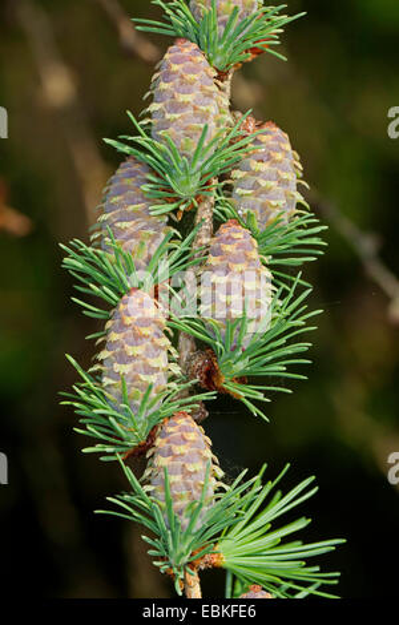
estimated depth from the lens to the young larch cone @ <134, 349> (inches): 12.6
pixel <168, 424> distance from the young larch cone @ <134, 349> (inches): 0.8
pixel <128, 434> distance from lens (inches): 12.7
